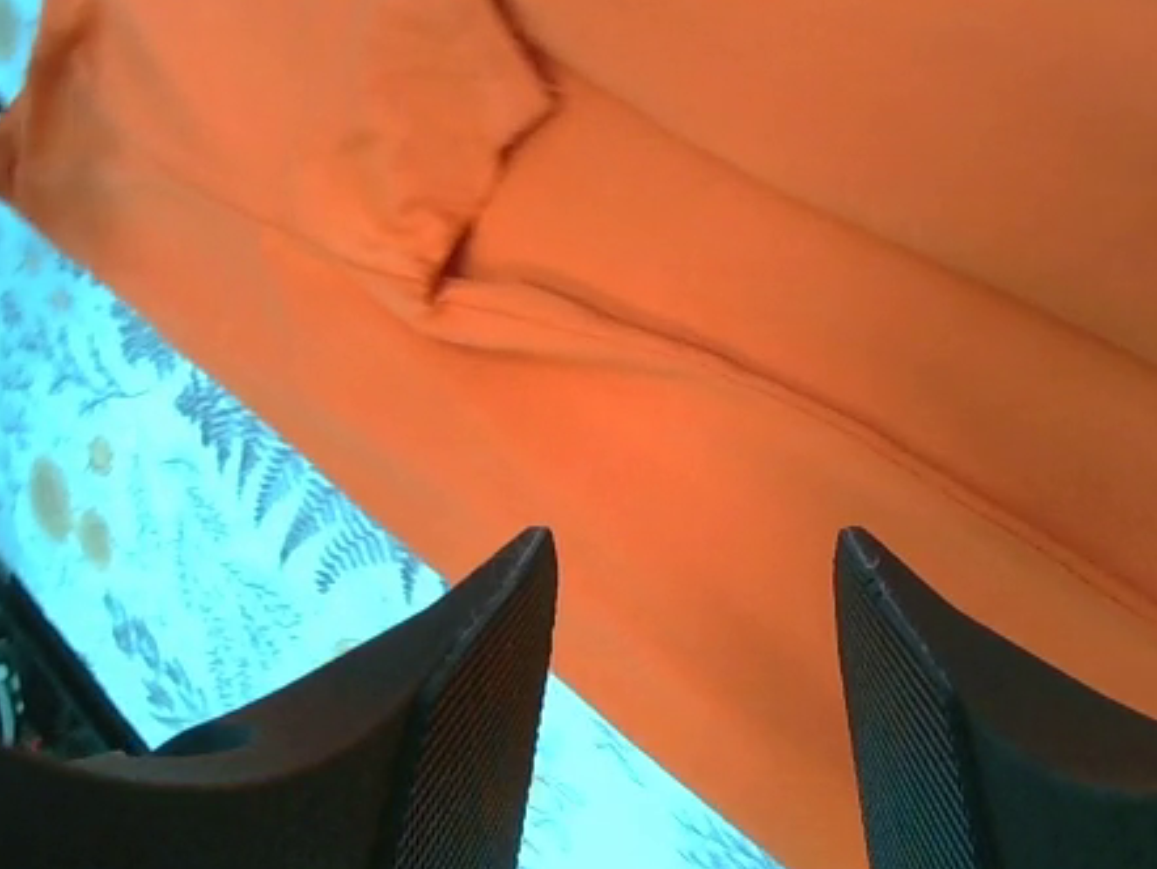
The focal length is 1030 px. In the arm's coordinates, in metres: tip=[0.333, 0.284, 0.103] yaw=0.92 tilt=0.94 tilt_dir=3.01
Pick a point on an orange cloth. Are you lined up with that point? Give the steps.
Orange cloth: at (990, 171)
Spot straight below the gripper: (919, 476)
Error right in the picture ≈ 0.015 m
Error up in the picture ≈ 0.063 m
Picture right, in the arm's axes = (cos(yaw), sin(yaw)) = (cos(0.92), sin(0.92)) = (0.606, 0.796)
Picture up, in the arm's axes = (-sin(yaw), cos(yaw)) = (-0.796, 0.606)
Move = error right * picture right + error up * picture up = 0.015 * (0.606, 0.796) + 0.063 * (-0.796, 0.606) = (-0.041, 0.050) m
New position = tip + move = (0.333, 0.284) + (-0.041, 0.050) = (0.292, 0.334) m
Distance to move = sqrt((-0.041)^2 + 0.050^2) = 0.065 m
Lined up (within 0.02 m)? 0.065 >= 0.02, so no
